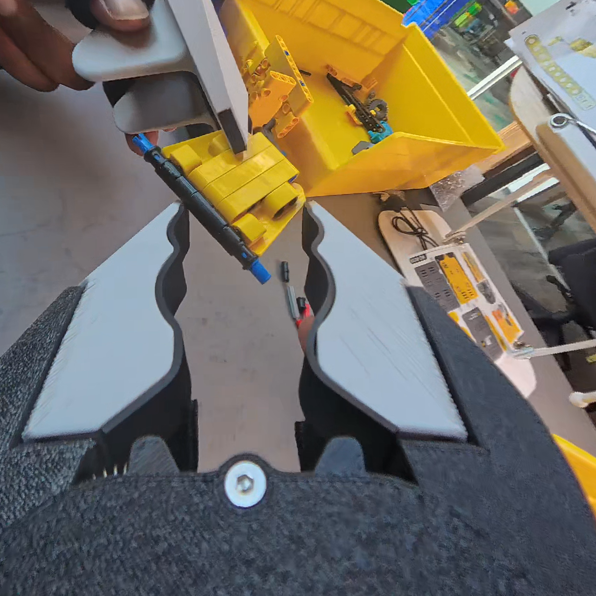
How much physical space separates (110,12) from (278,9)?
29.1 cm

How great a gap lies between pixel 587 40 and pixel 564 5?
39 mm

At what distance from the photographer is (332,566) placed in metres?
0.051

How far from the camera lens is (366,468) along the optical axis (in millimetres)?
75

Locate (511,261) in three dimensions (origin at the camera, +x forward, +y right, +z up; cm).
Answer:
(286.3, 147.2, 31.2)

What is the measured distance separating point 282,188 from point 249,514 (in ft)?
0.362

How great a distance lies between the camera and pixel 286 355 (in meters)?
0.254

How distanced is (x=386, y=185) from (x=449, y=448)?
380mm

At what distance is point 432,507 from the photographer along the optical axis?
0.188ft

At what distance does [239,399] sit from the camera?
0.718ft

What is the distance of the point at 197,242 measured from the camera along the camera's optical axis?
0.237 meters

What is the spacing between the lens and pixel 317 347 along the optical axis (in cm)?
8.0

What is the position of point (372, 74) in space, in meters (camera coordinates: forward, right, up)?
(0.519, 0.106, 0.331)

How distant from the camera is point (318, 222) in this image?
0.119m

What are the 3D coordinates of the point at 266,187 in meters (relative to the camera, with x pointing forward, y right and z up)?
(0.136, -0.013, 0.043)

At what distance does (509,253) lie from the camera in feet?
9.527
